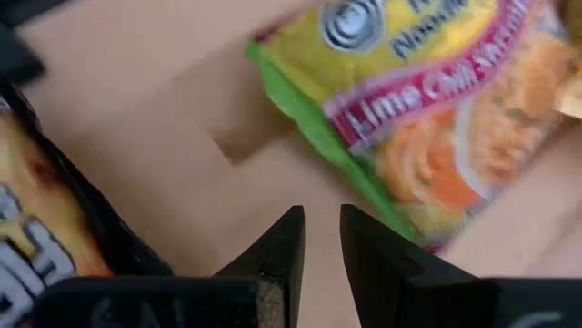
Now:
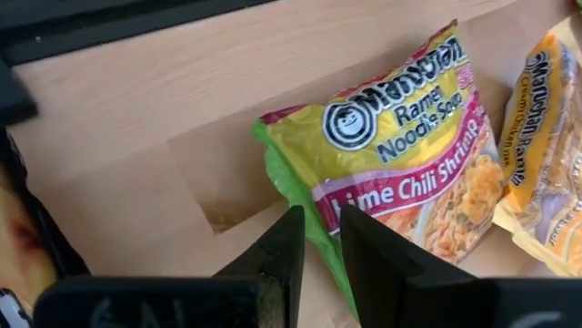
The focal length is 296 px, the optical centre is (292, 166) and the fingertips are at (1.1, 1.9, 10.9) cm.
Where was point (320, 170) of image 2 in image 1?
[327, 82]
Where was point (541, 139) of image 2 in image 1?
out of view
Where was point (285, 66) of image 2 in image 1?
out of view
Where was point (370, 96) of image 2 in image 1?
out of view
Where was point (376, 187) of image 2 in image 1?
[395, 89]
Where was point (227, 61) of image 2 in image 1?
out of view
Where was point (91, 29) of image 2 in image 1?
out of view
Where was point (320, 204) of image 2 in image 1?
[334, 120]
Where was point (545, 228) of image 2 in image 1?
out of view
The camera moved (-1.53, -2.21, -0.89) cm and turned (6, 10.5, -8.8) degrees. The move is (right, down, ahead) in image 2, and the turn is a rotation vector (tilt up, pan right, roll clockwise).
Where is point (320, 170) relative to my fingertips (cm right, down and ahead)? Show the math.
In image 1: (327, 82)
Lens distortion: small
Corrected for the turn = (327, 82) rotated by (-6, -10.5, 8.8) degrees = (282, 117)
Parallax in y = 117 - 170 = -53 px
Pixels from centre = 117 - 166 = -49 px
Depth = (focal length * move down - pixels from centre * move ahead) / parallax = (296 * (-2.21) - (-49) * (-0.89)) / (-53) = (-654.16 - 43.61) / (-53) = -697.77 / (-53) = 13.2 cm
Right of the camera = (x - centre x) * depth / focal length = (320 - 292) * 13.2 / 296 = 1.2 cm
Down from the camera = (y - centre y) * depth / focal length = (170 - 166) * 13.2 / 296 = 0.2 cm
Offset = (right, down, depth) - fingertips = (1.2, 0.2, 13.2) - (1.1, 1.9, 10.9) = (0.1, -1.7, 2.3) cm
Between the fingers? no
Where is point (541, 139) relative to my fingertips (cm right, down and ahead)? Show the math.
In image 1: out of view, so can't triangulate
Depth by eye ≈ 17.5 cm
Right of the camera ≈ 15.0 cm
Down from the camera ≈ -1.6 cm
Offset = (right, down, depth) - fingertips = (15.0, -1.6, 17.5) - (1.1, 1.9, 10.9) = (13.9, -3.5, 6.6) cm
Between the fingers? no
